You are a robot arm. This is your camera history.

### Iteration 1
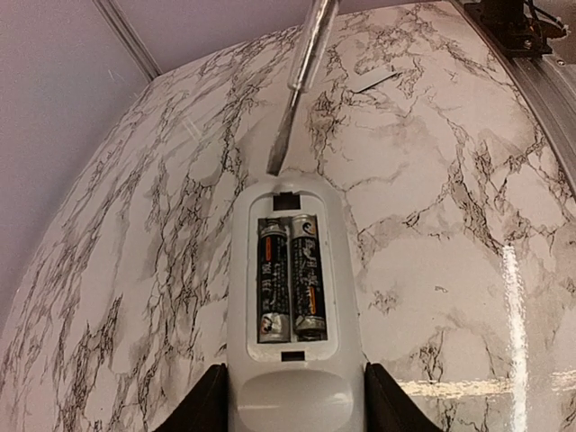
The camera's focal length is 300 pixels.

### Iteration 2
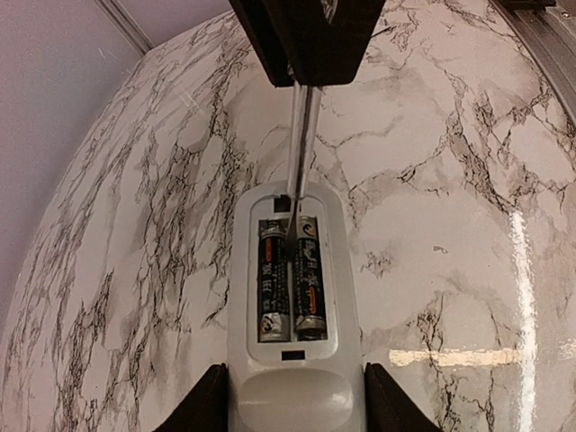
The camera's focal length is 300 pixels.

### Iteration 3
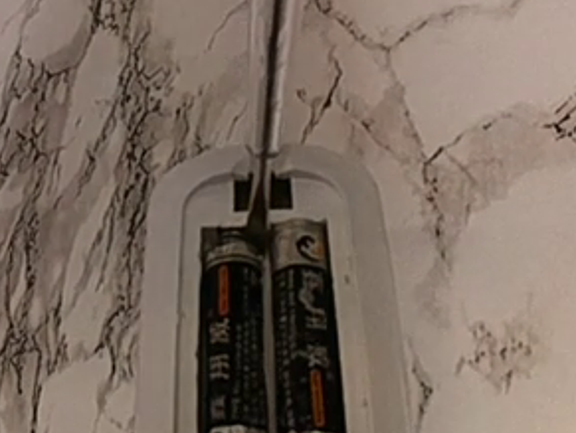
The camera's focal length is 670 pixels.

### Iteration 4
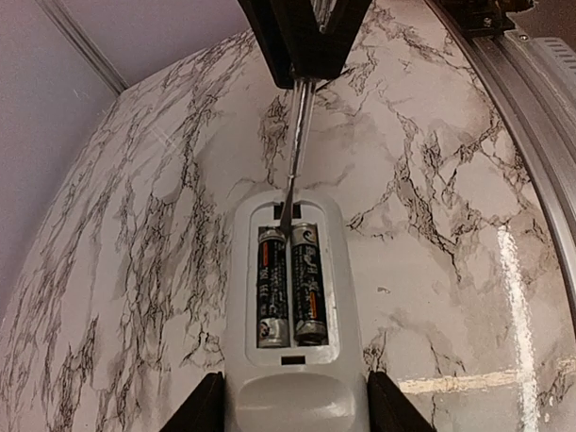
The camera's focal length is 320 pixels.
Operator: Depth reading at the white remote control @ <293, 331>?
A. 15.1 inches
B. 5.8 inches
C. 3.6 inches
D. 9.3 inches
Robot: C
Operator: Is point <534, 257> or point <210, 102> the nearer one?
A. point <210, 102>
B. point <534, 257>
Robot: B
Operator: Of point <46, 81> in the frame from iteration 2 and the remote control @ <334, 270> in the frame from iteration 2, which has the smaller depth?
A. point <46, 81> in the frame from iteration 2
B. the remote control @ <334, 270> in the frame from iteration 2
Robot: B
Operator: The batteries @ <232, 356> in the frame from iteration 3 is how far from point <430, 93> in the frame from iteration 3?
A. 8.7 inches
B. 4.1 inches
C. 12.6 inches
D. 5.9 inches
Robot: B
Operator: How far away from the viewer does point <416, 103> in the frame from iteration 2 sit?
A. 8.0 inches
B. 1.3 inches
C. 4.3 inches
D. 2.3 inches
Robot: A
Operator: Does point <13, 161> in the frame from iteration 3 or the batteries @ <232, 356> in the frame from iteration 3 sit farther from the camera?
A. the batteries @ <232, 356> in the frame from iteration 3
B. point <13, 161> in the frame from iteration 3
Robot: B
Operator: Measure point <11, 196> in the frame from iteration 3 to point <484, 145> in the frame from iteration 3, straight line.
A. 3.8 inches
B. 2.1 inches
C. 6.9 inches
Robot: C
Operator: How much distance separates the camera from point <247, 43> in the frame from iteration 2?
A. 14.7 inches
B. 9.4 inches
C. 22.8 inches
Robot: A
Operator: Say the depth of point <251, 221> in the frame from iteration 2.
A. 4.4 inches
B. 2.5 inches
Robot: A
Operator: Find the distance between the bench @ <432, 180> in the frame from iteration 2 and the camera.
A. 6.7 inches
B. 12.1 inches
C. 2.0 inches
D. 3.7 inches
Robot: A
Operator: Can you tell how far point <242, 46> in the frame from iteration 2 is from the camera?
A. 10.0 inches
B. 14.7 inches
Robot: B
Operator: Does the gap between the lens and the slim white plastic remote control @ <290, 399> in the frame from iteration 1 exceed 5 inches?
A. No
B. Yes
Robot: A
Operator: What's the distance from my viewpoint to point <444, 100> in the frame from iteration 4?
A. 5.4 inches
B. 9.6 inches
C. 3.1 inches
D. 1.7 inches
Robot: B
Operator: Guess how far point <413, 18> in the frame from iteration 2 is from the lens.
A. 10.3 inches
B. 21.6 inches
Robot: A
